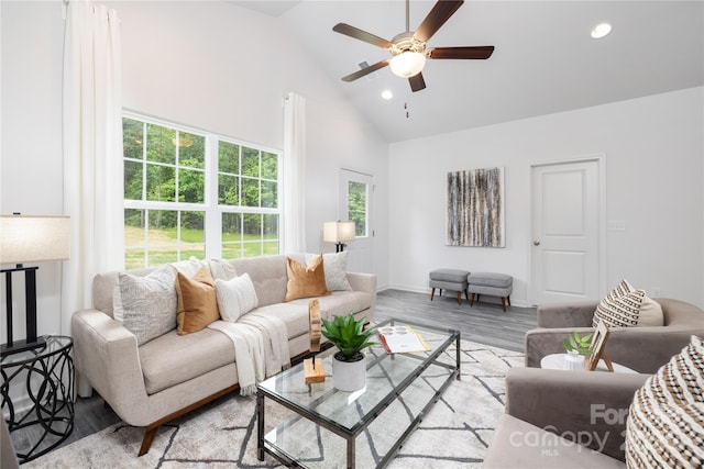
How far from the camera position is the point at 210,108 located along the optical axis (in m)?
3.06

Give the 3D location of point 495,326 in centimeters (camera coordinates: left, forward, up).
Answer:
(-165, 357, -106)

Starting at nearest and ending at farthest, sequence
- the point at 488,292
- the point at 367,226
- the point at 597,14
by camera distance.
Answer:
the point at 597,14
the point at 488,292
the point at 367,226

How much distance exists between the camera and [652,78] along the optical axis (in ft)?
11.3

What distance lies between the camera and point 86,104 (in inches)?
84.6

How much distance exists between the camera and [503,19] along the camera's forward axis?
10.4ft

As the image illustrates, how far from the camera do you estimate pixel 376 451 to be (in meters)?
1.57

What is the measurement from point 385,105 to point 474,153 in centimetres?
157

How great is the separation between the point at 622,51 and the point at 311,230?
3.96 metres

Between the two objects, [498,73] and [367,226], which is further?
[367,226]

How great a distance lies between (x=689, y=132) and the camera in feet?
11.4

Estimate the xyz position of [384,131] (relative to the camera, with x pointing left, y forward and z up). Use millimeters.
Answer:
(-565, 5402, 1800)

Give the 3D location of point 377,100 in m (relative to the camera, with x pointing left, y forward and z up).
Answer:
(-0.39, 4.67, 2.02)

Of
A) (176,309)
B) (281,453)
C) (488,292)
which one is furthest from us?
(488,292)

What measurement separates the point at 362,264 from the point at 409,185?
1670 mm

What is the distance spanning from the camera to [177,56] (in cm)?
280

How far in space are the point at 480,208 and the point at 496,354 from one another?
2.58 metres

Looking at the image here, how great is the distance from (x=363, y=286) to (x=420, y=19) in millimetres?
2911

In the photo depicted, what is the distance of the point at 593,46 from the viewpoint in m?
3.25

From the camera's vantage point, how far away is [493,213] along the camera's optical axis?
15.3 ft

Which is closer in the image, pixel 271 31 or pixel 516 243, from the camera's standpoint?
pixel 271 31

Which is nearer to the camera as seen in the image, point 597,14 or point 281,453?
point 281,453

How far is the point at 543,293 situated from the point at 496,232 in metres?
1.07
